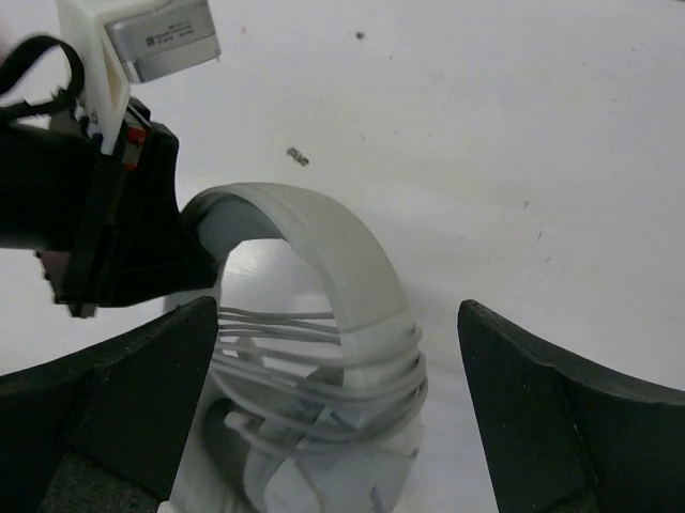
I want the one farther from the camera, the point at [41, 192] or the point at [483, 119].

The point at [483, 119]

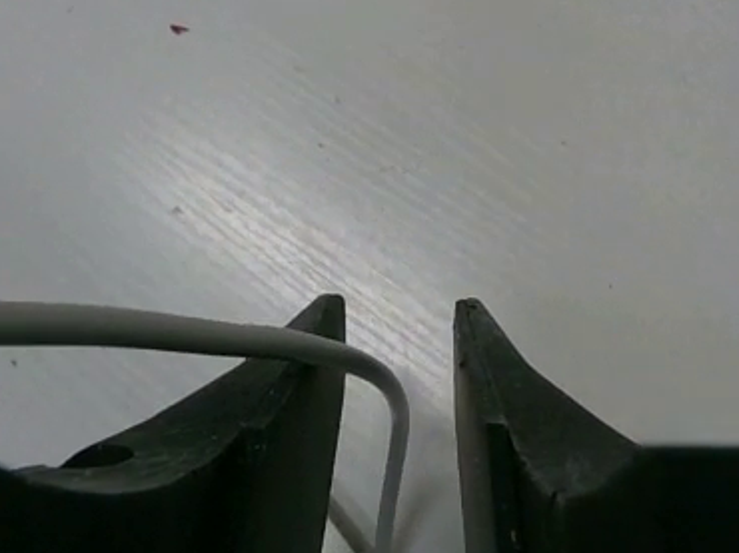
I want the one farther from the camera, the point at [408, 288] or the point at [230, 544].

The point at [408, 288]

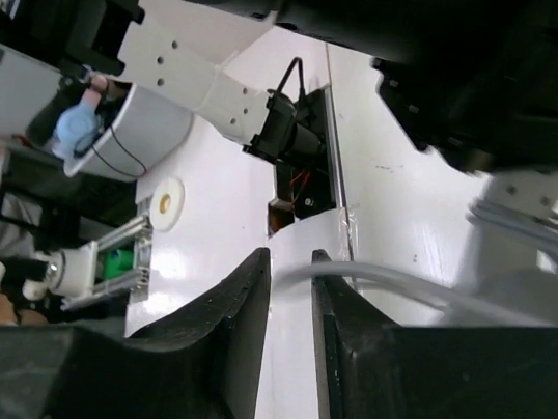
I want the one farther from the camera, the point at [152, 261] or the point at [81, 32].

The point at [152, 261]

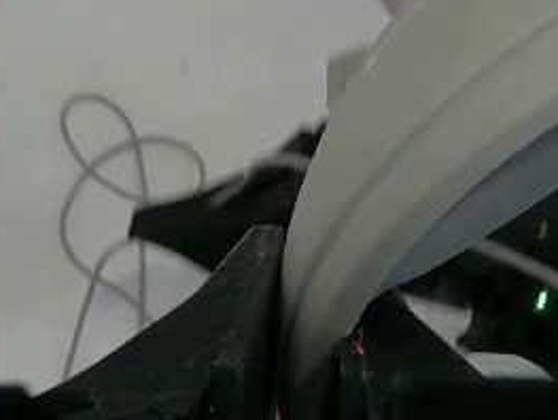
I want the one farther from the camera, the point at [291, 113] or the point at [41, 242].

The point at [291, 113]

